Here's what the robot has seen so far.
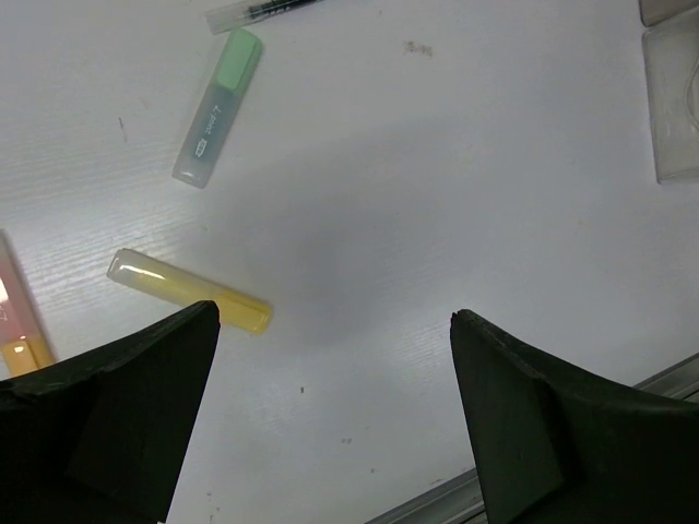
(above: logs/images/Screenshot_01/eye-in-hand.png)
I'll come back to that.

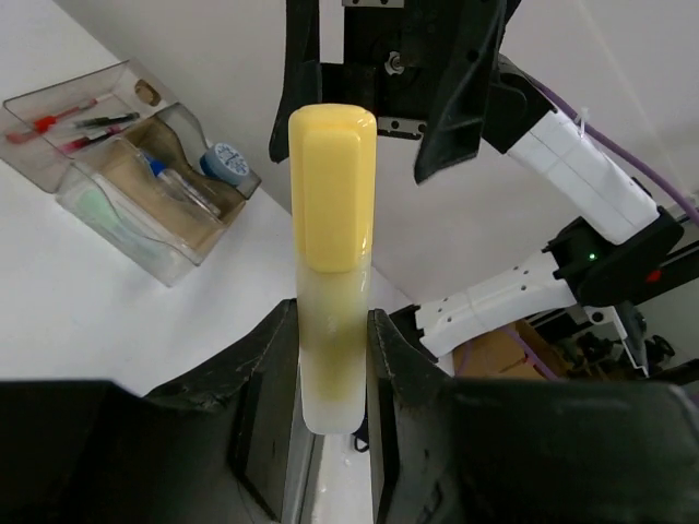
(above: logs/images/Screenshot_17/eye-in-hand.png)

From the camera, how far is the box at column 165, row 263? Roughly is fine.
About 49 centimeters
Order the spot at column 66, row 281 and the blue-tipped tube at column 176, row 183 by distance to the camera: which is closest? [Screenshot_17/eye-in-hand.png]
The spot at column 66, row 281
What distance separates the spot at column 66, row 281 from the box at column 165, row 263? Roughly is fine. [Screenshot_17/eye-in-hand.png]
About 10 centimeters
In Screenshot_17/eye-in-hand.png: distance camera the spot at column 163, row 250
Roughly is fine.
About 48 centimeters
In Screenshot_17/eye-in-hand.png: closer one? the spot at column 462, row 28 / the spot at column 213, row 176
The spot at column 462, row 28
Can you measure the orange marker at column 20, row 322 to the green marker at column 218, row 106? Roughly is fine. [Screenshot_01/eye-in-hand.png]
About 20 centimeters
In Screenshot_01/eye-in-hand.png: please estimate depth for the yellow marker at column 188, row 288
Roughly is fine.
About 31 centimeters
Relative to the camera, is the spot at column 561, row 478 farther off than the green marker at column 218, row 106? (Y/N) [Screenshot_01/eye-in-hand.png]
N
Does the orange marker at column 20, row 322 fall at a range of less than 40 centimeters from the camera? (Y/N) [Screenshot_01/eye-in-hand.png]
Y
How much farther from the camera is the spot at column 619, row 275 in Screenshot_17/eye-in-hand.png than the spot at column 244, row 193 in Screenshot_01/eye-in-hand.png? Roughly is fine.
13 centimeters
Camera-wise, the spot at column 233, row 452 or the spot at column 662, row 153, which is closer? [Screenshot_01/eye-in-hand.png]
The spot at column 233, row 452
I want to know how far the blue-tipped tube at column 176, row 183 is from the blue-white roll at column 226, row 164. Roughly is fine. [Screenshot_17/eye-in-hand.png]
About 7 centimeters
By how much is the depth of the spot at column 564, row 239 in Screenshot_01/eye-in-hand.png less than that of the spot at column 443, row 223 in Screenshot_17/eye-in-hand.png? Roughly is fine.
41 centimeters
